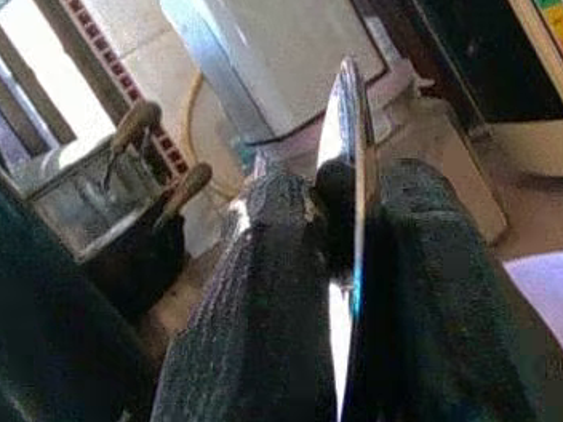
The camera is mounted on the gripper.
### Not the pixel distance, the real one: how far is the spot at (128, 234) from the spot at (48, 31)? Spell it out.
forty-seven centimetres

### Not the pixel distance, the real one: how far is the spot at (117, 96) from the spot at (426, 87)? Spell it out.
sixty centimetres

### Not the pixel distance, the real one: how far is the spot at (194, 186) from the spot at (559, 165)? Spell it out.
thirty-two centimetres

